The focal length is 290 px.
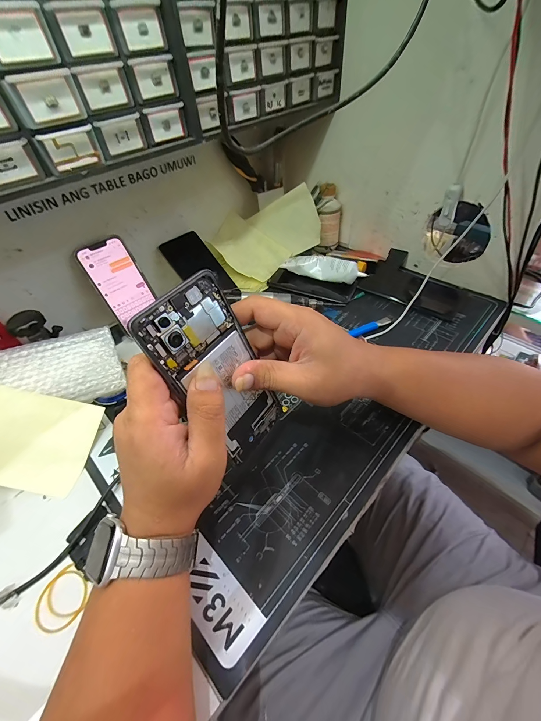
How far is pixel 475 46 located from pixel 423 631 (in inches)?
26.44

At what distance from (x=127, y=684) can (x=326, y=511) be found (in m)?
0.19

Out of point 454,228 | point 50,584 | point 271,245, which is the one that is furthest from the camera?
point 454,228

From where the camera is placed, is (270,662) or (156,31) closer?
(156,31)

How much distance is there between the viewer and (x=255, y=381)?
23.9 centimetres

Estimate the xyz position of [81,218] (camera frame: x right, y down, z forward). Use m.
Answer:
(-0.266, -0.200, 0.410)

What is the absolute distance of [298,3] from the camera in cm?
36.0

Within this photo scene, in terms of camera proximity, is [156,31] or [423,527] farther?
[423,527]

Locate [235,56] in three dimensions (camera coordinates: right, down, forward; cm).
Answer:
(-4.1, -35.8, 34.3)

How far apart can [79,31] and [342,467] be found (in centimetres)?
46.9

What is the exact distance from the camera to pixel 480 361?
0.32m

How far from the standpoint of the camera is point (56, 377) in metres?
0.36

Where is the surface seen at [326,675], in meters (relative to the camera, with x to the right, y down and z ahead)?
(0.072, 0.406, 0.370)

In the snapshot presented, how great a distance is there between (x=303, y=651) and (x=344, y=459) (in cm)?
29.8

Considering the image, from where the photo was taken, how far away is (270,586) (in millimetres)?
251

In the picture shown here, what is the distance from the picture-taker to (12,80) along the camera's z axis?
22.7cm

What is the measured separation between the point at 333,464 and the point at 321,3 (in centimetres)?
58.8

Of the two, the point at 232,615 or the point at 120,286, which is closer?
the point at 232,615

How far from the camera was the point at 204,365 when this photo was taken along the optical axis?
0.686ft

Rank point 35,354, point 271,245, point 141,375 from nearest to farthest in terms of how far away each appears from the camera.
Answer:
point 141,375 < point 35,354 < point 271,245

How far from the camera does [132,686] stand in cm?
16.7

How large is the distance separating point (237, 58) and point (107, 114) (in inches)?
6.98

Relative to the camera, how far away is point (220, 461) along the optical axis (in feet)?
0.67
